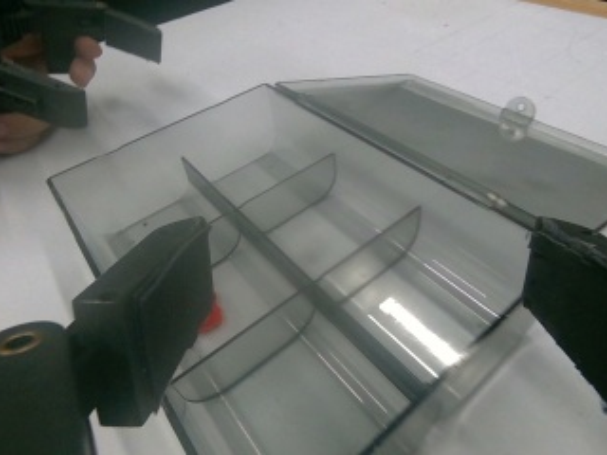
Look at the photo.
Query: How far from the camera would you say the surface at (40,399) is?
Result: Maybe 2.0 inches.
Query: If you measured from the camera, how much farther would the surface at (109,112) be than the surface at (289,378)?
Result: The gap is 7.0 inches.
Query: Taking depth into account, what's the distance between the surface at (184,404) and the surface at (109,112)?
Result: Just about 10.3 inches.
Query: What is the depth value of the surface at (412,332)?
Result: I'd estimate 6.3 inches.
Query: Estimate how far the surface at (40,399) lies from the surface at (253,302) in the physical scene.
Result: I'd say 5.3 inches.
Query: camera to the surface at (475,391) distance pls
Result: It's roughly 5.6 inches from the lens.
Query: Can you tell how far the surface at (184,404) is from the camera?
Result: Approximately 6.0 inches.
